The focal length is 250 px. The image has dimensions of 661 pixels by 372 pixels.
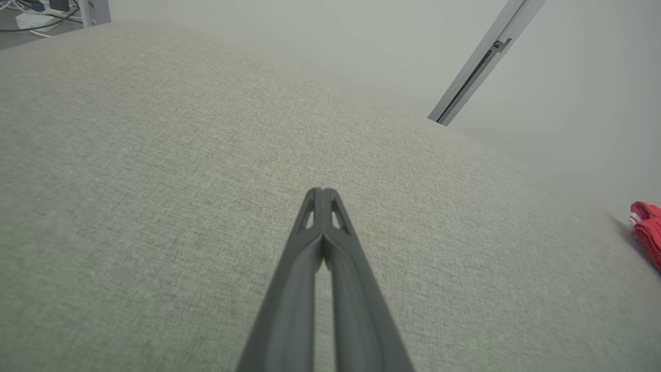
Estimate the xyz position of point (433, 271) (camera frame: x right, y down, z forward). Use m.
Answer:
(0.077, 0.070, 0.186)

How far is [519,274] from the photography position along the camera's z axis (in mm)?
213

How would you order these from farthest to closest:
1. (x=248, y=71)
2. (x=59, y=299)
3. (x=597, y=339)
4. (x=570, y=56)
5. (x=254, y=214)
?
(x=570, y=56) → (x=248, y=71) → (x=597, y=339) → (x=254, y=214) → (x=59, y=299)

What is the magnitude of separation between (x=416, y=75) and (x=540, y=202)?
0.459 m

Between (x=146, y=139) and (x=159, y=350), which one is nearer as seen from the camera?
(x=159, y=350)

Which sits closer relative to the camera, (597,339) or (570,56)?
(597,339)

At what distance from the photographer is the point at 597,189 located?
74.8cm

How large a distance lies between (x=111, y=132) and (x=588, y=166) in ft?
3.496

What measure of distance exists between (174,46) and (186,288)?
12.37 inches

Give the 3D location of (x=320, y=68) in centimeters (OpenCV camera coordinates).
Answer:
(-2.5, -30.0, 69.1)

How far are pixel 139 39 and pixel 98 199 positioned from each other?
26.2 cm

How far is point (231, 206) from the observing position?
0.167 metres

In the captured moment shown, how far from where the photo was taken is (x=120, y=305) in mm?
115

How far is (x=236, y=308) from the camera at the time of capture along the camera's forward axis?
12.9cm

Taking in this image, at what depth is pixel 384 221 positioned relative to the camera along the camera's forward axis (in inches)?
7.97

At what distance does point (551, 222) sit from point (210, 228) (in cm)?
36.2

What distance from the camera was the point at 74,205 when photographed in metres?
0.137

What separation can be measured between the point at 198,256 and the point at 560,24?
0.804 metres

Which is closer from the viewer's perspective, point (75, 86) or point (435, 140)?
point (75, 86)

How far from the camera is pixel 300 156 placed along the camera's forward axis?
0.223 m

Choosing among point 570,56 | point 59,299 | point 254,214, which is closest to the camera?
point 59,299

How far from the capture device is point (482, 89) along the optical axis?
65.2 cm

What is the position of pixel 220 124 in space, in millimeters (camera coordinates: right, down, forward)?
(-96, -47, 220)
